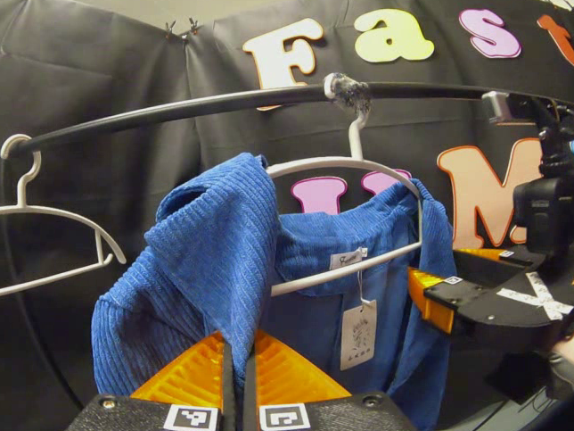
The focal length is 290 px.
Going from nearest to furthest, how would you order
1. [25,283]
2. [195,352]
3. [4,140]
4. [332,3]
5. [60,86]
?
[195,352], [25,283], [4,140], [60,86], [332,3]

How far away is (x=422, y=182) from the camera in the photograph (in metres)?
0.615

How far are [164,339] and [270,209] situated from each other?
0.101 meters

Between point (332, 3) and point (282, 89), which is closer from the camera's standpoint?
point (282, 89)

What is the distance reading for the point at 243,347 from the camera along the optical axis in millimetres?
113

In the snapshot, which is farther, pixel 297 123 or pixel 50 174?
pixel 297 123

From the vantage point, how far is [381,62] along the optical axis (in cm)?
63.0

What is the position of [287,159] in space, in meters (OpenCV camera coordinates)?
(0.003, -0.171, 0.753)

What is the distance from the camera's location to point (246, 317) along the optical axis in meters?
0.122

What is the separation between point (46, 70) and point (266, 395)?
2.537 ft

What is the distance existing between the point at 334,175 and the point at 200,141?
455mm

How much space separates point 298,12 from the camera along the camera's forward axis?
70.0 cm

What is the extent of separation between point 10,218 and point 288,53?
0.817m

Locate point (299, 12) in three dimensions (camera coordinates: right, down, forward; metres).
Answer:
(0.074, -0.735, 0.699)

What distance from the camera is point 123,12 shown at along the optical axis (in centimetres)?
64.4

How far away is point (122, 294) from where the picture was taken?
4.84 inches

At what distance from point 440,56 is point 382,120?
285mm

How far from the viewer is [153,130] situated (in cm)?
74.9

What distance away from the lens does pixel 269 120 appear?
0.764 m

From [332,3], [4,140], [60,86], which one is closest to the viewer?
[4,140]

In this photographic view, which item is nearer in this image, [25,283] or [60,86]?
[25,283]

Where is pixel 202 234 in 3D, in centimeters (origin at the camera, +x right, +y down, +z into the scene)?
(-4.0, 1.0, 13.1)

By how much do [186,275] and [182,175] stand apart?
73.9 cm
